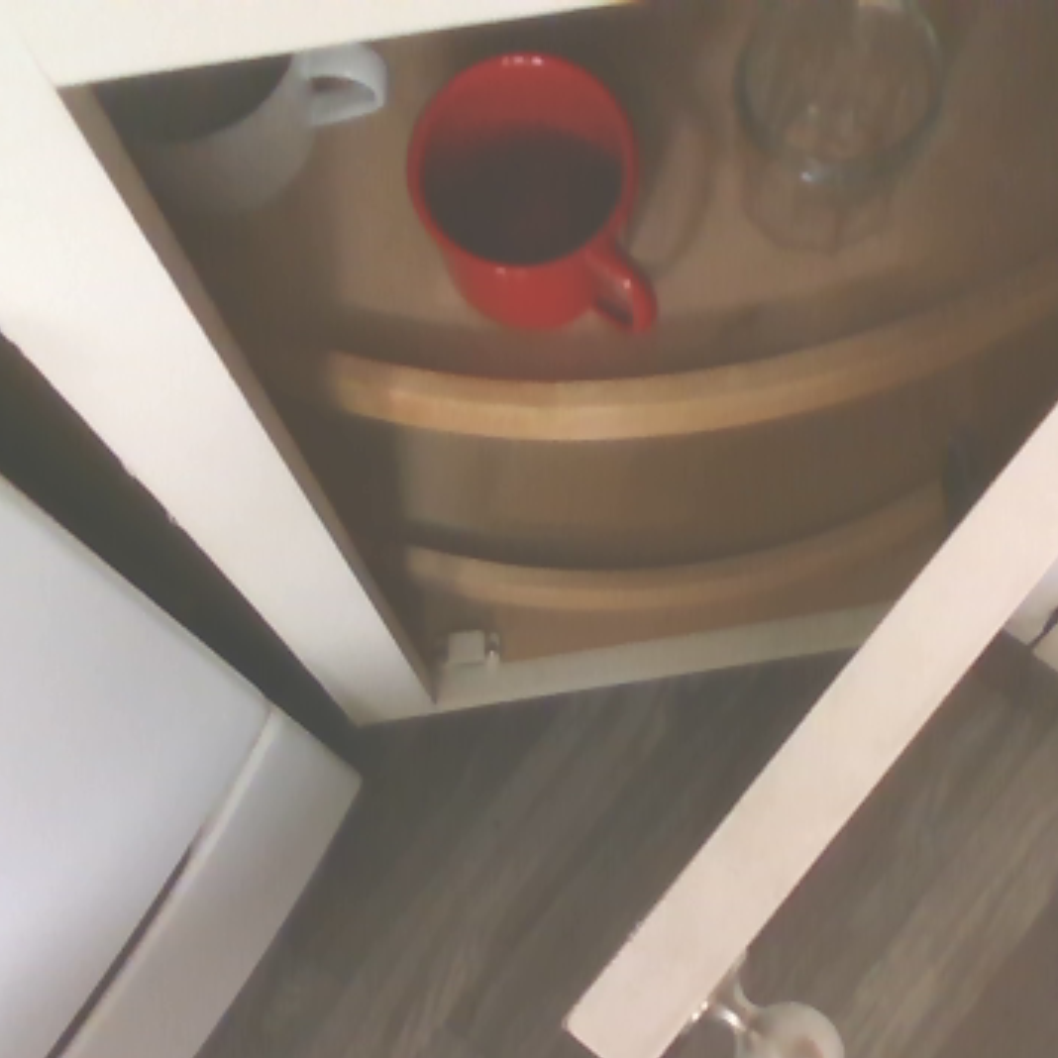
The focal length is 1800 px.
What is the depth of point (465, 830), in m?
1.157
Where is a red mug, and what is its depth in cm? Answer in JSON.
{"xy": [527, 188], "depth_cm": 76.4}
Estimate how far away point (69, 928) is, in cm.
76.5
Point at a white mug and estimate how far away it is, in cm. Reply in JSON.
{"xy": [263, 108], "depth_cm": 70.5}
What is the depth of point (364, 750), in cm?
116.7
